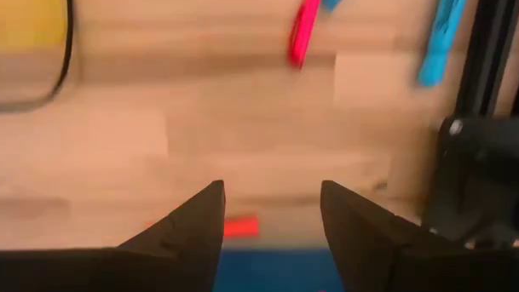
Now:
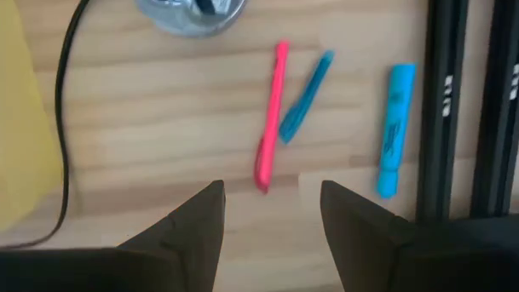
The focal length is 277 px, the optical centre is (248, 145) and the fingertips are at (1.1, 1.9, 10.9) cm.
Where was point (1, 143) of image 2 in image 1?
out of view
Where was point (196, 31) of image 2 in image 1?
out of view
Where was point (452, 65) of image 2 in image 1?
out of view
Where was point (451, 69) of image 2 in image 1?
out of view
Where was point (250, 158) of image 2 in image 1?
[286, 29]
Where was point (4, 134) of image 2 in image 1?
out of view
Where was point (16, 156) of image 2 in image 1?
out of view
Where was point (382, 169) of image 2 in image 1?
[430, 50]
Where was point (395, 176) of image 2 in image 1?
[443, 58]
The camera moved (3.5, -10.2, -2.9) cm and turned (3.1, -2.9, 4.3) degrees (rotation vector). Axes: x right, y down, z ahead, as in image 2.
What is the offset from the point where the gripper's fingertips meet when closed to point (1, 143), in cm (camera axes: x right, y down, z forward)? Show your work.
Match in image 1: out of view, so can't triangulate
Depth by eye: about 20.3 cm
Right of the camera: about -18.4 cm
Down from the camera: about -0.2 cm
From the fingertips = (right, down, depth) - fingertips = (-18.4, -0.2, 20.3) - (1.1, 1.9, 10.9) = (-19.5, -2.1, 9.4) cm
Between the fingers? no
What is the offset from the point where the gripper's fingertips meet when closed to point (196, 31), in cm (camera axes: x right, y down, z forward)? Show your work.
Match in image 1: out of view, so can't triangulate
Depth by eye: about 22.4 cm
Right of the camera: about -4.2 cm
Down from the camera: about -9.4 cm
From the fingertips = (right, down, depth) - fingertips = (-4.2, -9.4, 22.4) - (1.1, 1.9, 10.9) = (-5.3, -11.3, 11.5) cm
Between the fingers? no
